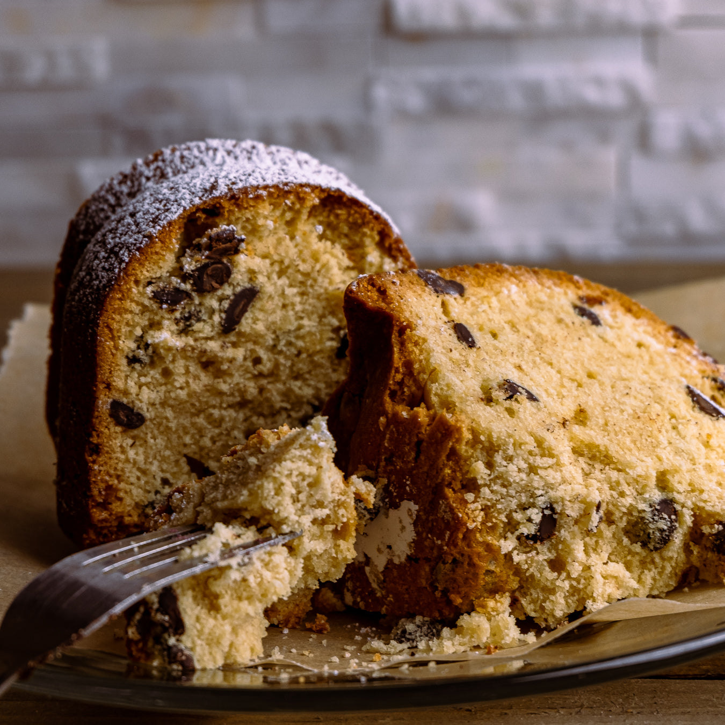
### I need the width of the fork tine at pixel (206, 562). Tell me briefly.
Around 0.3 centimeters, I'd say.

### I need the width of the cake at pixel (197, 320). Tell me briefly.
Roughly 7.4 centimeters.

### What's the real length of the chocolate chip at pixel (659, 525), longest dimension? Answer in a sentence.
It comes to about 1.1 centimeters.

